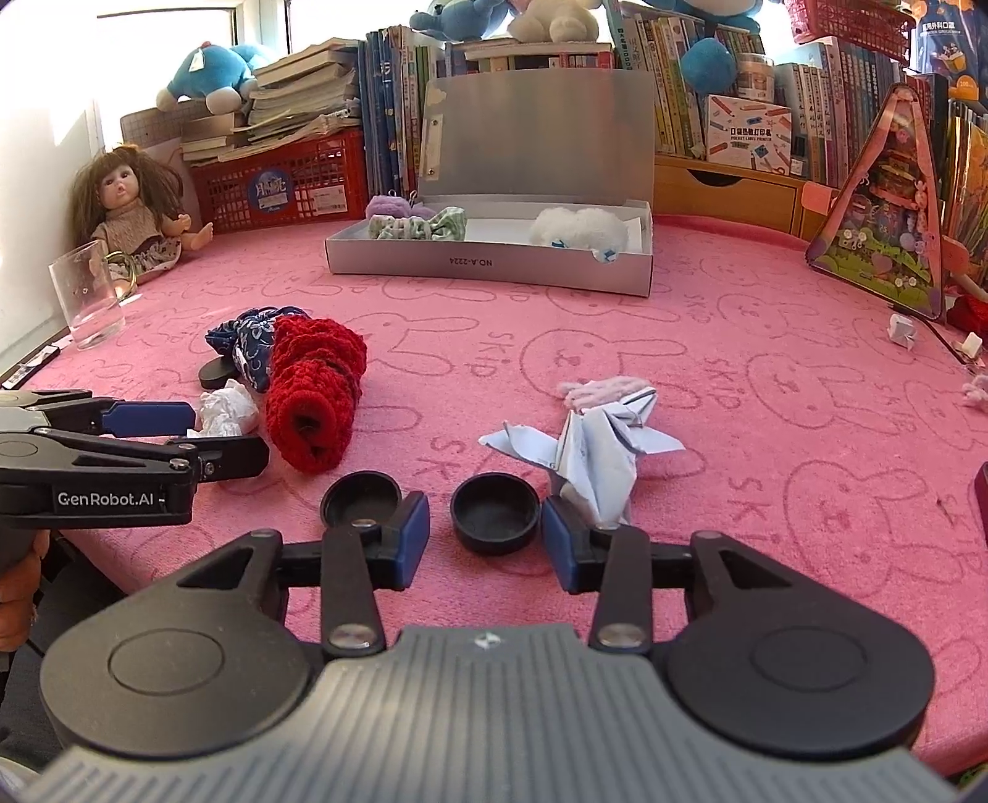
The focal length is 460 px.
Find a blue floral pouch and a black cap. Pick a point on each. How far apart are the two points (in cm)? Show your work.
Blue floral pouch: at (251, 346), depth ≈ 24.4 cm
Black cap: at (494, 511), depth ≈ 16.2 cm
Gap across the image ≈ 15.8 cm
Depth gap = 24.4 - 16.2 = 8.2 cm
Total distance = √(gap across the image² + depth gap²) = √(15.8² + 8.2²) = 17.8 cm
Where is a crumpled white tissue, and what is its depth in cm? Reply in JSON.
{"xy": [226, 411], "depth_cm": 19.8}
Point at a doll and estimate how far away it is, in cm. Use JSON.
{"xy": [133, 217], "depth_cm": 49.0}
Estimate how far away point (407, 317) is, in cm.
32.3
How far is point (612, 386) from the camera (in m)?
0.208
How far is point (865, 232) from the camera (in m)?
0.348
